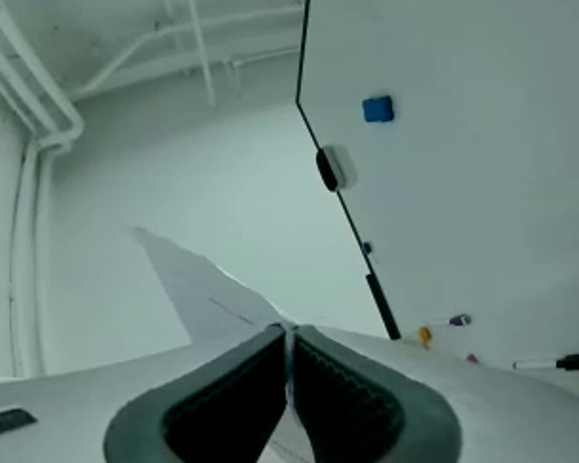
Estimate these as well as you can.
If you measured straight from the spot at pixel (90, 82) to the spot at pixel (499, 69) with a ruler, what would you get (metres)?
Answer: 2.52m
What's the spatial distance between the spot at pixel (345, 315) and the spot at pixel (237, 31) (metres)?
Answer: 2.48m
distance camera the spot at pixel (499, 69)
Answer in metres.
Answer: 0.21m
